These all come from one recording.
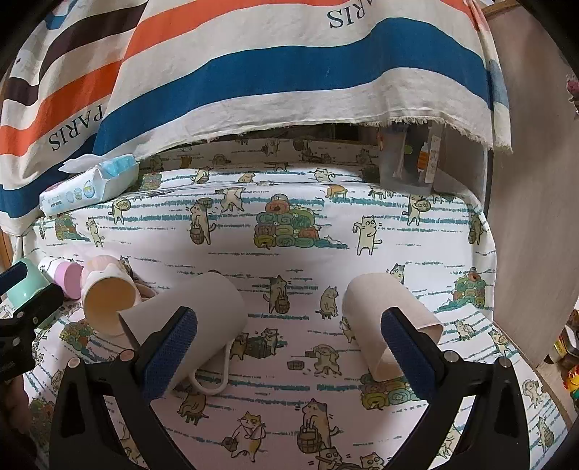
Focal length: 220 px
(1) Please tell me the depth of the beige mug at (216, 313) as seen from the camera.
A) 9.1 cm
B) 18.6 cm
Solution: B)
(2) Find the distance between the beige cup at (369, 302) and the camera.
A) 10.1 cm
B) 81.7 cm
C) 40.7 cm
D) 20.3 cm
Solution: D)
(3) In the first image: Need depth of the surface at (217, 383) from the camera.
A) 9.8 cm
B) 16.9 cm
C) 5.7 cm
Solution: B)
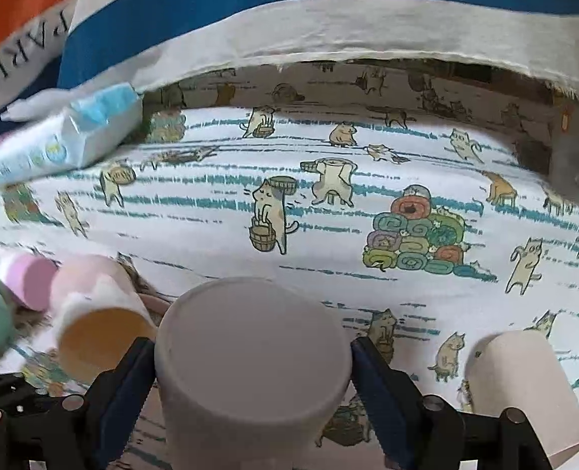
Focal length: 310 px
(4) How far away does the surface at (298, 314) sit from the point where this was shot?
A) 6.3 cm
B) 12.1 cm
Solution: B)
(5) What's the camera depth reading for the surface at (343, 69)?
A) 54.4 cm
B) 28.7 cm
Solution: B)
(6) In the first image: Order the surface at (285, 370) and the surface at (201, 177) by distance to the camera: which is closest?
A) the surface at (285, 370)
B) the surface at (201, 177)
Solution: A)
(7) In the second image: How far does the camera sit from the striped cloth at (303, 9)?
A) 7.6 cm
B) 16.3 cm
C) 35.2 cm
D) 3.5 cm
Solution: B)
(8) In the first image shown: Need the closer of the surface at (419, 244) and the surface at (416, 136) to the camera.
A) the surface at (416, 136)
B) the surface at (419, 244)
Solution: A)
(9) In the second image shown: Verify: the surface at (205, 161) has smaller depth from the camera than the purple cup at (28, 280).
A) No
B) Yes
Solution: B)
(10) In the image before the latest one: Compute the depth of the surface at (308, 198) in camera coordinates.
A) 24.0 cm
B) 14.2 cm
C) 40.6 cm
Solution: A)
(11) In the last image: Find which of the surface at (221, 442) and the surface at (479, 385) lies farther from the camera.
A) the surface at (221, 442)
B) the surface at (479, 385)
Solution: B)
